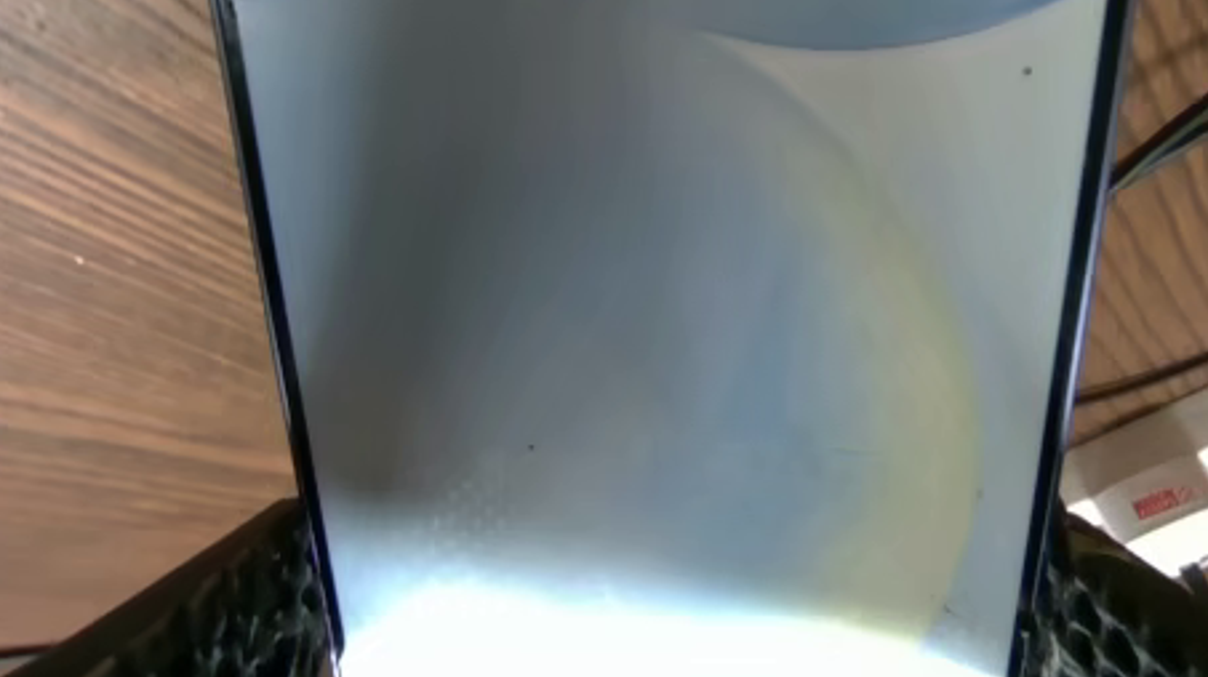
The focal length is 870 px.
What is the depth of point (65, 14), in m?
0.14
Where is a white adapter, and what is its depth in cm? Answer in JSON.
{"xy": [1145, 473], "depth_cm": 37.2}
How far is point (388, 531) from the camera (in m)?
0.09
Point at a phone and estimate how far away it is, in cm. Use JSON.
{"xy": [670, 19], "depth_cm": 7.1}
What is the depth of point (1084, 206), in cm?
7.5
